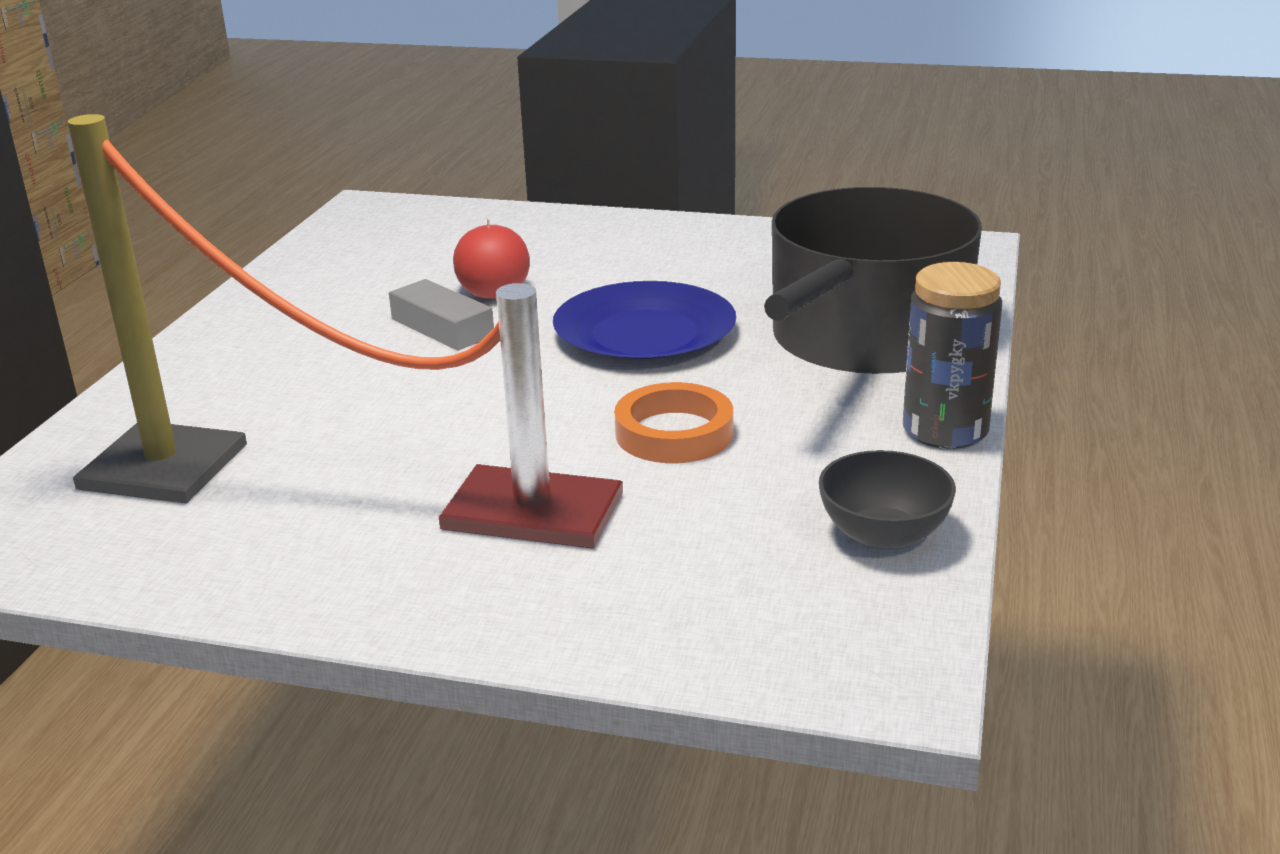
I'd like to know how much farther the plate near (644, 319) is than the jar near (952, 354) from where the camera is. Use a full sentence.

From the viewpoint, the plate near (644, 319) is farther than the jar near (952, 354) by approximately 0.29 m.

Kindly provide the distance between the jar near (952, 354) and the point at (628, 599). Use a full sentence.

The Euclidean distance from the jar near (952, 354) to the point at (628, 599) measures 0.35 m.

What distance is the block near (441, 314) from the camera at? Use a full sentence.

The camera is separated from the block near (441, 314) by 1.40 m.

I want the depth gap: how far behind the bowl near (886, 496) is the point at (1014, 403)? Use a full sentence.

From the camera, the point at (1014, 403) is more distant than the bowl near (886, 496) by 2.02 m.

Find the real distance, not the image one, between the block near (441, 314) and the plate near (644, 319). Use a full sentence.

From the block near (441, 314) to the plate near (644, 319) it is 0.21 m.

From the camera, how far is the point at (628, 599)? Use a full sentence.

Relative to the camera, the point at (628, 599) sits at a depth of 1.03 m.

